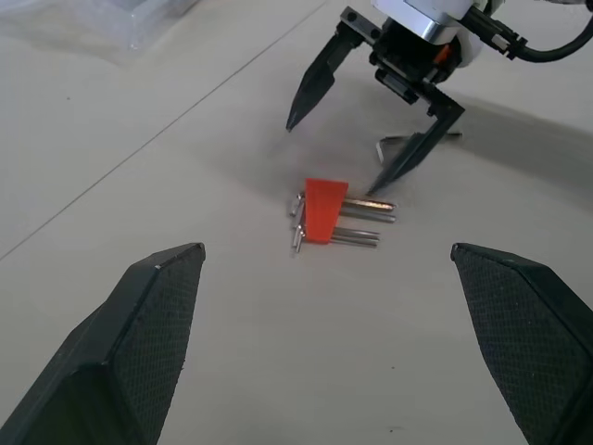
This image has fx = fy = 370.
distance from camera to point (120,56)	15.3 inches.
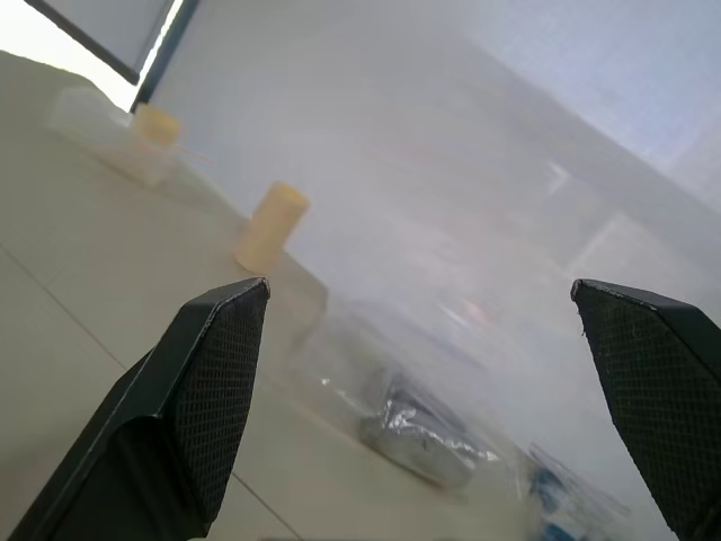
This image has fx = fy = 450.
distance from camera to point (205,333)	2.8 inches.
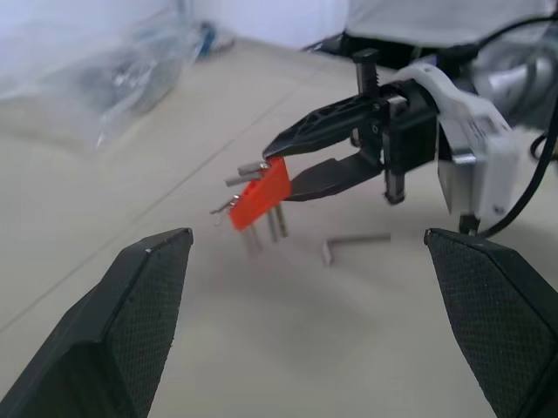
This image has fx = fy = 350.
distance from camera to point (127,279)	2.6 inches.
